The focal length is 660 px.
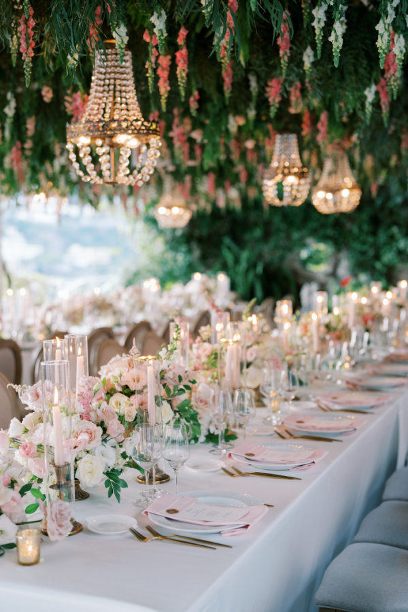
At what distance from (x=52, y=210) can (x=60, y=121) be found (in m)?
6.98

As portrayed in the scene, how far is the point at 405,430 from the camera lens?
3.46m

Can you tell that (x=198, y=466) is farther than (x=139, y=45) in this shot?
No

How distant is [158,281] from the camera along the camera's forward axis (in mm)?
12180

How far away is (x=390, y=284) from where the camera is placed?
10.8 m

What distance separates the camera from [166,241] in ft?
40.1

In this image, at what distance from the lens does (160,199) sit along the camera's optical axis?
9.33 metres

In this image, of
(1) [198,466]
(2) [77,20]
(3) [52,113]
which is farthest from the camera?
(3) [52,113]

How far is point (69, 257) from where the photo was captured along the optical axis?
1198cm

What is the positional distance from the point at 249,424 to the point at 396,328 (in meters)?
2.85

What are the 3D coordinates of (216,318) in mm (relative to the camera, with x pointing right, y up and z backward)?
(61, -61, -3188)

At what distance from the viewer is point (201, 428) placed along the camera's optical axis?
8.03 ft

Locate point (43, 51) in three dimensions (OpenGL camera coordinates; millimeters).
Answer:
(-862, 1364, -3547)

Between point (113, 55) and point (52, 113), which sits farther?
point (52, 113)

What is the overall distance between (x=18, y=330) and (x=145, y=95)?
260 centimetres

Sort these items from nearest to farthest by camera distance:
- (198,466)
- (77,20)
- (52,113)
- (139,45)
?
(198,466), (77,20), (139,45), (52,113)

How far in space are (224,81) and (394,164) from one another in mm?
3662

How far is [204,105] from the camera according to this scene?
5191 millimetres

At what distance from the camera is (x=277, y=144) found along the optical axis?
5879 millimetres

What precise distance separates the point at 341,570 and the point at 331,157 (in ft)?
18.2

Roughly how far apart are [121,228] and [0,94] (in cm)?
759

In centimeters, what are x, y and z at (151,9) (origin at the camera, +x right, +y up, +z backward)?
(-24, 136, -303)

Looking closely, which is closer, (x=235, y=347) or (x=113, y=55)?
(x=235, y=347)
